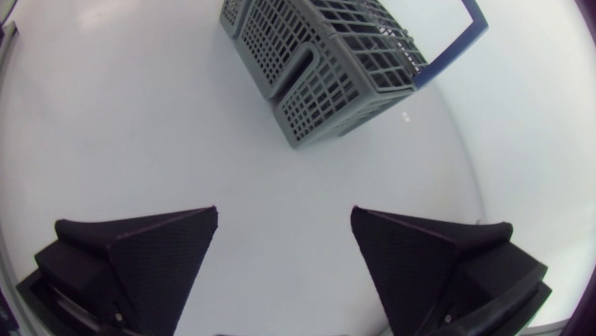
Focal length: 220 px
The z-distance from the camera to pixel (234, 77) is 0.215m.
A straight line from pixel (268, 280) to pixel (204, 68) would be 0.223m long.
The estimated depth of pixel (268, 280) from the camera is 0.179m.
The estimated depth of pixel (378, 45) from the camera is 0.149m.
When pixel (378, 107) and pixel (386, 202) are compared by camera distance, the farther is pixel (386, 202).
The range from the camera to pixel (204, 68) is 0.201m.
From the look of it, pixel (321, 71) is 0.149m from the camera.
